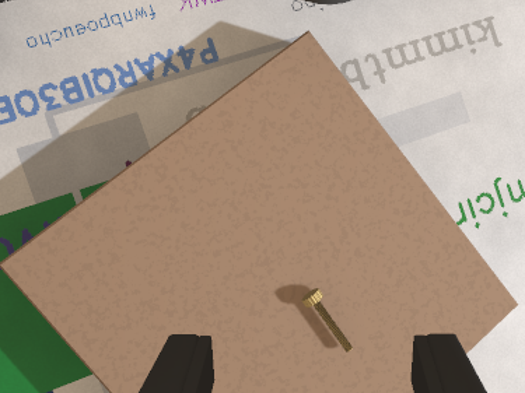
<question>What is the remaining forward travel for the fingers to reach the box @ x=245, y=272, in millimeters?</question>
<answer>79 mm</answer>
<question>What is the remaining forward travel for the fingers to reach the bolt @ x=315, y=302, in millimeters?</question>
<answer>73 mm</answer>
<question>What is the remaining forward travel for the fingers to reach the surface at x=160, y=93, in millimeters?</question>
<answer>116 mm</answer>
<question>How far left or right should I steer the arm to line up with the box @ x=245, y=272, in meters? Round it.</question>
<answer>0.02 m left</answer>
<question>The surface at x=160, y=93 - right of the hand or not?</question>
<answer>Nope</answer>
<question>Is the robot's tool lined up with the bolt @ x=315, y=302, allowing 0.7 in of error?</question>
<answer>Nope</answer>
